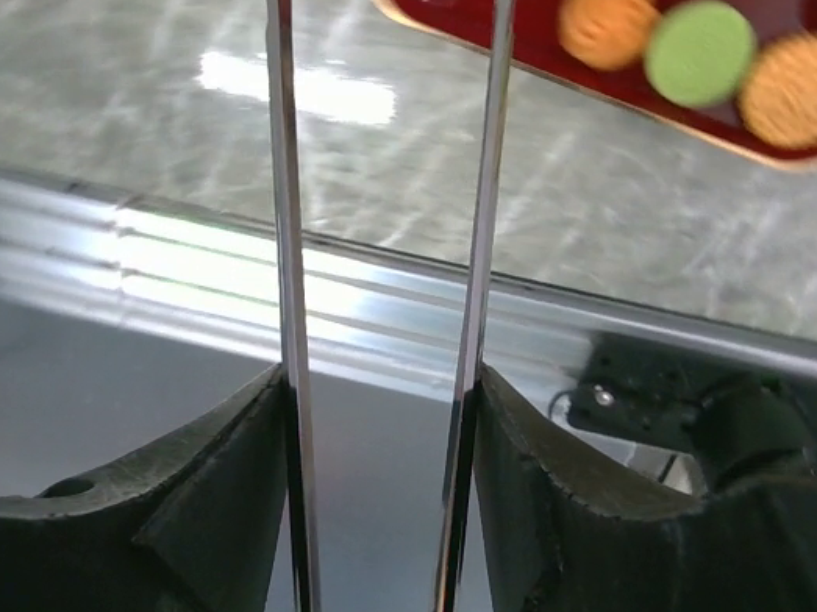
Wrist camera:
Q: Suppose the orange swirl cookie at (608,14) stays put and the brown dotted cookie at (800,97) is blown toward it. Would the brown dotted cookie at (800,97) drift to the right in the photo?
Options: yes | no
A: no
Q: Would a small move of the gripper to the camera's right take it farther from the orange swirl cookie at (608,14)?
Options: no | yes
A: no
